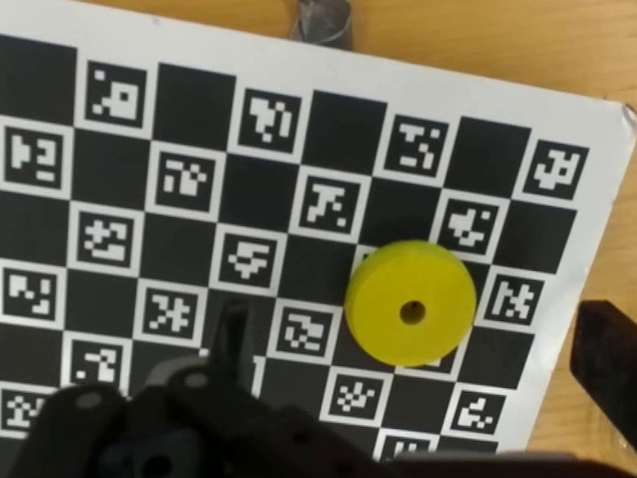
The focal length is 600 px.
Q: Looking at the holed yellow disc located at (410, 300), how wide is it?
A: Roughly 3.7 centimeters.
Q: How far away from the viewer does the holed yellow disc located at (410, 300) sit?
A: Roughly 16.7 centimeters.
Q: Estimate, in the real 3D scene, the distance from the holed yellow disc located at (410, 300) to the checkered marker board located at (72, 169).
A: Roughly 9.9 centimeters.
